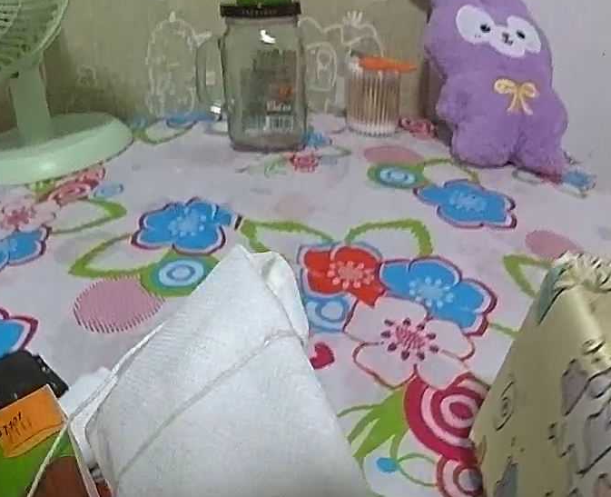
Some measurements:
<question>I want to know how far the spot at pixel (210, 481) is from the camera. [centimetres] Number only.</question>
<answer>7.8</answer>
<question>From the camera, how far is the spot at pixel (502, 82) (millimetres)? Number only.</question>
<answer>499</answer>
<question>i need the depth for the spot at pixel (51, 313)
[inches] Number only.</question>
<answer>11.6</answer>
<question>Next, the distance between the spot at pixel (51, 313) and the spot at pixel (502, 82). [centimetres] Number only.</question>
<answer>44.1</answer>
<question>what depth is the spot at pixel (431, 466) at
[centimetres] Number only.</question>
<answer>21.4</answer>
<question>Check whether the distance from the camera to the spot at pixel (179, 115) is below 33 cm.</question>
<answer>no</answer>
